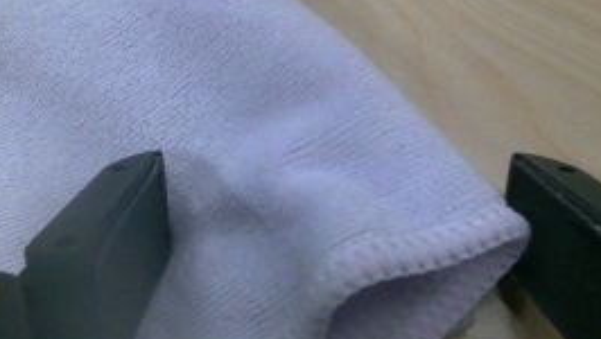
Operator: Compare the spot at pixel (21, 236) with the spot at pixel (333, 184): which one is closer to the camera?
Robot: the spot at pixel (333, 184)
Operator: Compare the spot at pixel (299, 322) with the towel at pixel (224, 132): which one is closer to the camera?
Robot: the spot at pixel (299, 322)
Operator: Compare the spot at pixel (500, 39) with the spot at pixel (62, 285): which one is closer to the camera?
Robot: the spot at pixel (62, 285)
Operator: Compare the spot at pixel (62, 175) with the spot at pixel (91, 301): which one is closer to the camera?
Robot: the spot at pixel (91, 301)
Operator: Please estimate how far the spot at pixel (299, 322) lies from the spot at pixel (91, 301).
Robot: 3.5 cm
